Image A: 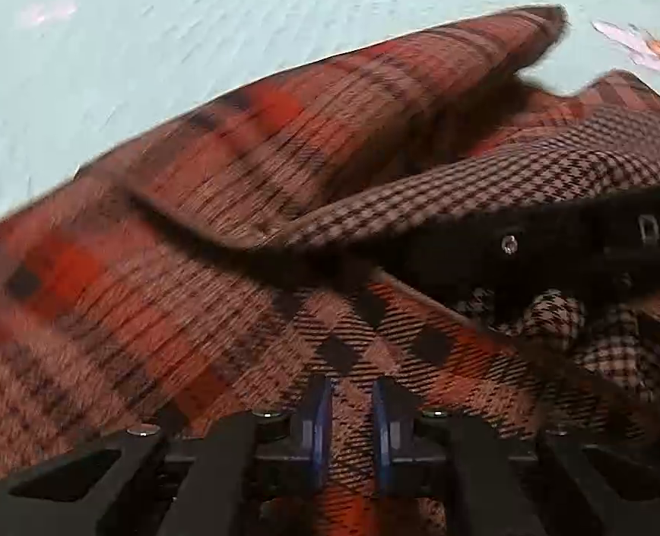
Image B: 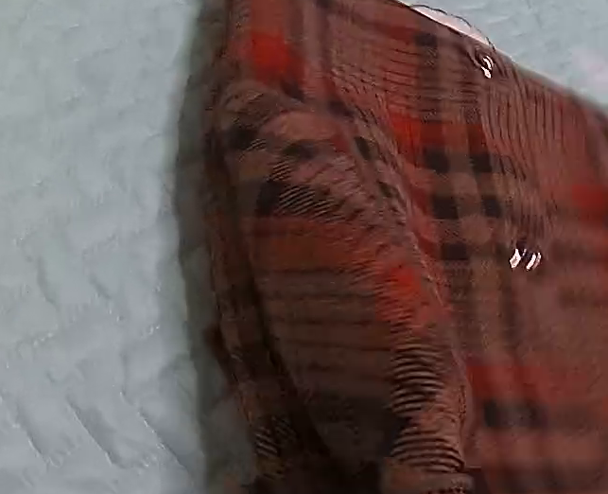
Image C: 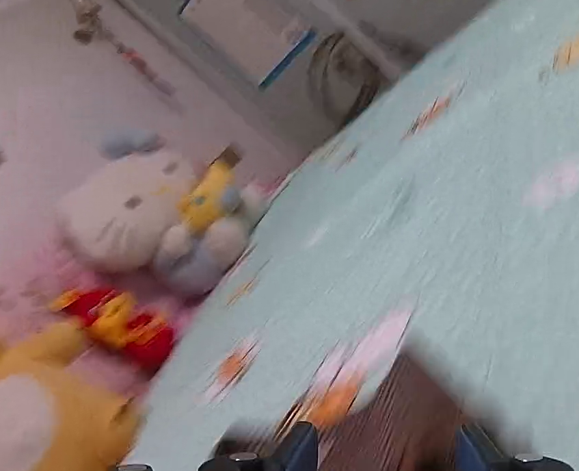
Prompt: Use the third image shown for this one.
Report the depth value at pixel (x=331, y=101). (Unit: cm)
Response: 250.7

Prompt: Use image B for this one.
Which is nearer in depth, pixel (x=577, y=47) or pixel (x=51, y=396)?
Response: pixel (x=51, y=396)

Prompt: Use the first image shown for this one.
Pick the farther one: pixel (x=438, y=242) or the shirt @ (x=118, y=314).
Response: pixel (x=438, y=242)

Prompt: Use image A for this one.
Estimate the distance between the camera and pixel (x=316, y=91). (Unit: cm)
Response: 21.7

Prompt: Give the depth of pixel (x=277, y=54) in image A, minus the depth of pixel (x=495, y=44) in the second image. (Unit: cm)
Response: -12.7

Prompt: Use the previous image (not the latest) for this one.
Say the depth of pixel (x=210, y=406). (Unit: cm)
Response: 21.1

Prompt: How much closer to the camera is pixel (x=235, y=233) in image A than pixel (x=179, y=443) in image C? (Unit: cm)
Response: 46.5

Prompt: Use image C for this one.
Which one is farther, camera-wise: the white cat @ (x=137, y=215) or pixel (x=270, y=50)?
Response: pixel (x=270, y=50)

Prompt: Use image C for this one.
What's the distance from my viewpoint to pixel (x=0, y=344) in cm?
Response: 104.5

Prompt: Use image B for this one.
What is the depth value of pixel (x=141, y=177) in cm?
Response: 25.0

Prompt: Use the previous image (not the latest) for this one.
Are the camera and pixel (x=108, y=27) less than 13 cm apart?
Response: no

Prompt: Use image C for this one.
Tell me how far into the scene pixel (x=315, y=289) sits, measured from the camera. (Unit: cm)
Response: 59.9

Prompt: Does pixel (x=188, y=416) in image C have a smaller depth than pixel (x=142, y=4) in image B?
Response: no

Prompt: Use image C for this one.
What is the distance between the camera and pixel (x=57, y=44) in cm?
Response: 214.4

